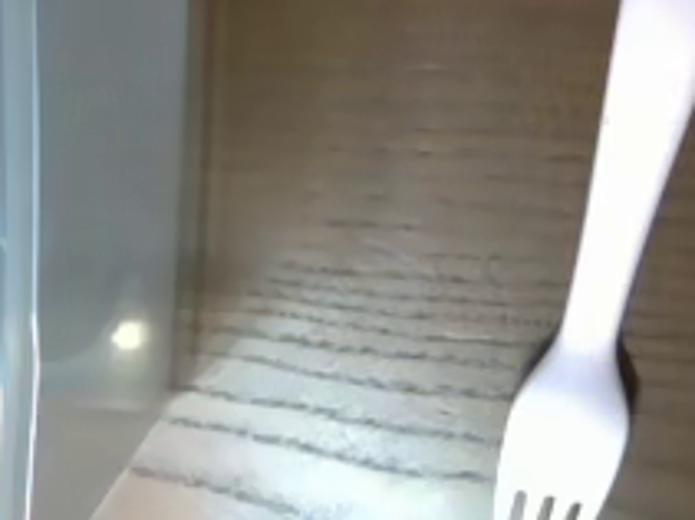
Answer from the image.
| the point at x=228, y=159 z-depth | 23.2 centimeters. |
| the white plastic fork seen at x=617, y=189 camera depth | 21.2 centimeters. |
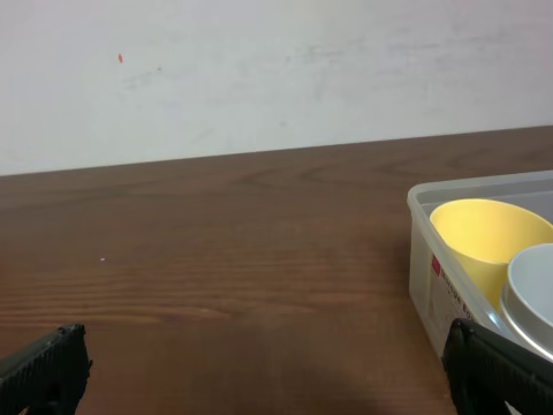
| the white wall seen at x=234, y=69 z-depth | 54.0 centimeters. |
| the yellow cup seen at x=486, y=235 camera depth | 28.6 centimeters. |
